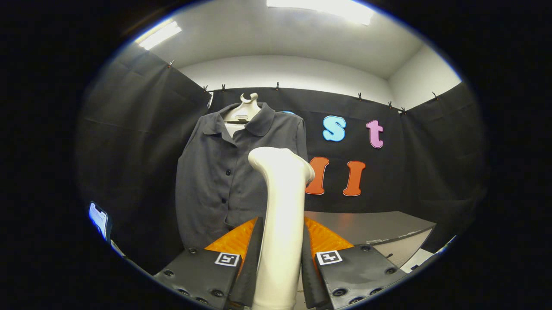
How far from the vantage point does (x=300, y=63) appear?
171.6cm

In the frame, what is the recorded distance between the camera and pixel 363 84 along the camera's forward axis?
161.7 centimetres

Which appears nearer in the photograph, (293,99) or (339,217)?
(339,217)

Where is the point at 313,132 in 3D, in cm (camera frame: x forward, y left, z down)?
(110.3, -27.8, -26.3)

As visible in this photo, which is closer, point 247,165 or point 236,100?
point 247,165

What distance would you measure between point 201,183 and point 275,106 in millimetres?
1022

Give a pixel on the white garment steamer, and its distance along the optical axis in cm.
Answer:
(282,202), 11.5 cm

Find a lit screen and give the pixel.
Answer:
[98, 218]

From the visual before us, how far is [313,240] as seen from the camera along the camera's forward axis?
92mm

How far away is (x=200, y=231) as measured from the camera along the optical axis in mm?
366

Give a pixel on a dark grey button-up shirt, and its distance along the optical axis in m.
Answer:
(220, 172), 0.413 m

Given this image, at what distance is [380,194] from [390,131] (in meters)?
0.689

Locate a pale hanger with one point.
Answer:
(243, 113)

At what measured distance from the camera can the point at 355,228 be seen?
39.6 cm

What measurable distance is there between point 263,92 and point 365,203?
148.6 cm

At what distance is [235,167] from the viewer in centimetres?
41.5

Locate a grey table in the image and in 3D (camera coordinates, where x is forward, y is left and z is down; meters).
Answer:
(371, 226), at (0.398, -0.349, 0.287)

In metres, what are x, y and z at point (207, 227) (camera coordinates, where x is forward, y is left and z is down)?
(0.374, 0.239, 0.255)

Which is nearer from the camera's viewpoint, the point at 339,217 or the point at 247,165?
the point at 247,165

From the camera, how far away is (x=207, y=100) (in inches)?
52.46

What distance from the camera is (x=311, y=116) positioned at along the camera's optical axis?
112.4 centimetres

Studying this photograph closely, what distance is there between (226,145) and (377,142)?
1.204 meters
